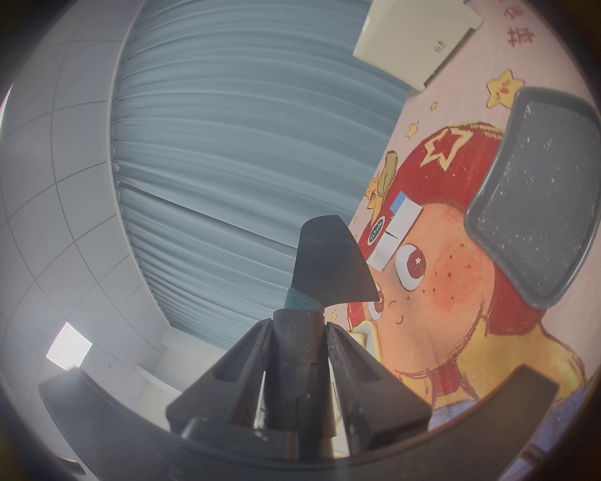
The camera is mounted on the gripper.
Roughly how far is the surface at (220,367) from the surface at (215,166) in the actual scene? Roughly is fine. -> It comes to 1117 mm.
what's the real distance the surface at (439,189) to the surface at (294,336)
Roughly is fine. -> They're about 226 mm apart.
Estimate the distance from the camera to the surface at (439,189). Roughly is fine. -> Looks like 159 mm.
